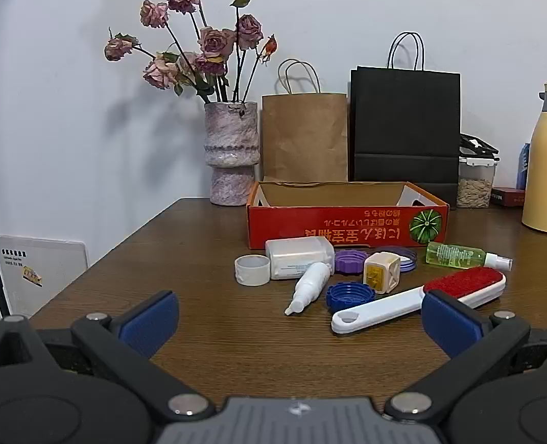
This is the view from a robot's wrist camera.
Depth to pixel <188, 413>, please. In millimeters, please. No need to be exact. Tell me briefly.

It's about 59 mm away.

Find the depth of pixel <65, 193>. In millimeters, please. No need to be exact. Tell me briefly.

The depth is 1034 mm.

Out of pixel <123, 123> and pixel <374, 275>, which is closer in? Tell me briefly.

Pixel <374, 275> is in front.

